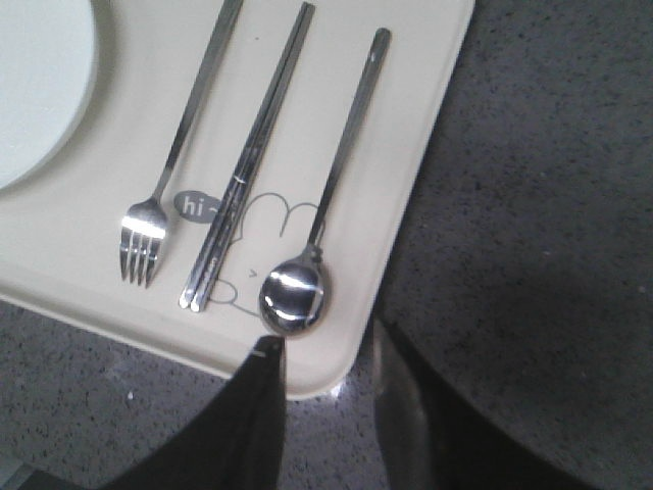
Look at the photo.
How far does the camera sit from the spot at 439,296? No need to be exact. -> I'd say 28 cm.
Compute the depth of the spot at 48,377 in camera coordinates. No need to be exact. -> It's roughly 30 cm from the lens.
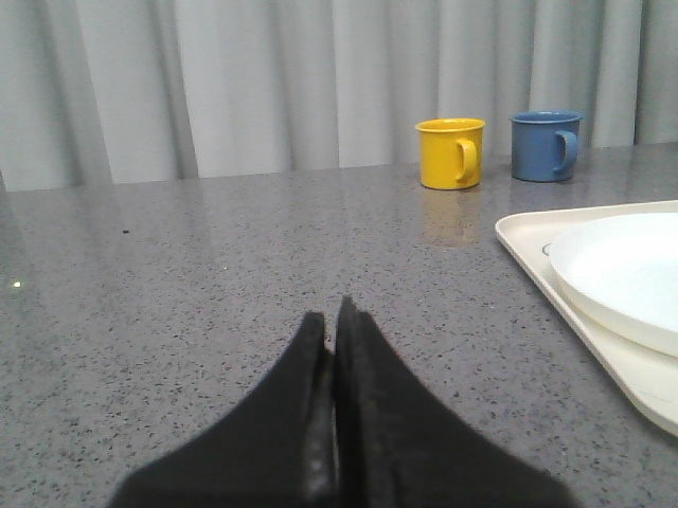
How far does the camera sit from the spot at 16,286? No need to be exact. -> I'd say 42 cm.
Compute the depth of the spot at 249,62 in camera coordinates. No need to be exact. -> It's roughly 67 cm from the lens.
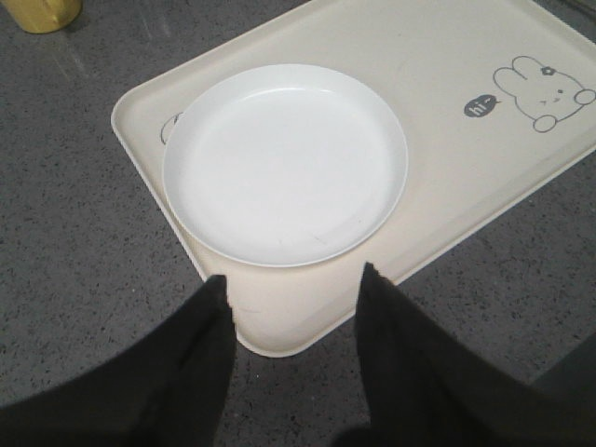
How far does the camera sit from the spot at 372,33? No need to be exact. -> I'd say 43 cm.
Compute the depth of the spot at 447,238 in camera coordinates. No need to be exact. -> It's roughly 32 cm from the lens.
